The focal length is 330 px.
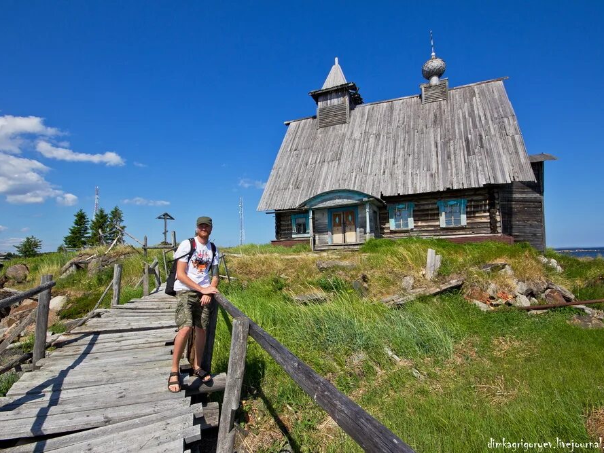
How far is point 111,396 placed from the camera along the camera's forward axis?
3.91m

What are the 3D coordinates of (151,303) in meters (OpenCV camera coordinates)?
(-4.41, 2.24, 9.53)

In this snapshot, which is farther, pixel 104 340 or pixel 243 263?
pixel 243 263

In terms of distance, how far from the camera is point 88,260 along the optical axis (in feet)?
55.8

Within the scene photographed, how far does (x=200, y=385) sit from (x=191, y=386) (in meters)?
0.12

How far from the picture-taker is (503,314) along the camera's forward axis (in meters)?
8.29

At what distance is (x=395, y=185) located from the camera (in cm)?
1680

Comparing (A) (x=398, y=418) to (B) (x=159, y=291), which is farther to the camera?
(B) (x=159, y=291)

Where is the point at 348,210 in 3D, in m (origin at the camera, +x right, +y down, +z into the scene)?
(2.44, -0.83, 17.55)

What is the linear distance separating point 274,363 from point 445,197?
527 inches

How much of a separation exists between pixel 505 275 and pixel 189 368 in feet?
30.8

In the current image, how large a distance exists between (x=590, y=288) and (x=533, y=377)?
806 cm

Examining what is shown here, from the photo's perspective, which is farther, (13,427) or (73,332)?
(73,332)

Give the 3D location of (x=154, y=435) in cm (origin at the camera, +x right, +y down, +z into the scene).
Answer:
(-142, 201, 314)

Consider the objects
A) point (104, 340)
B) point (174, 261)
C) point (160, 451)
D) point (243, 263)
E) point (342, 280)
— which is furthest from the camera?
point (243, 263)

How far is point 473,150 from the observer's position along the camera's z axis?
16.2 meters

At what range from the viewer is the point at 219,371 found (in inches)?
221

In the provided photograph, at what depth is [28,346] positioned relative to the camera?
8548 mm

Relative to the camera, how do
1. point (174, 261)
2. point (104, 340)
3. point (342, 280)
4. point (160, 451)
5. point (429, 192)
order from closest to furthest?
point (160, 451) → point (174, 261) → point (104, 340) → point (342, 280) → point (429, 192)

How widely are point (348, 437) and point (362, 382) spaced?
1387 millimetres

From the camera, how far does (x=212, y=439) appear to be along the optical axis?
15.3 feet

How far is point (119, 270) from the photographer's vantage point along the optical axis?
9689mm

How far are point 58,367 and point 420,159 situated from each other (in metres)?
16.6
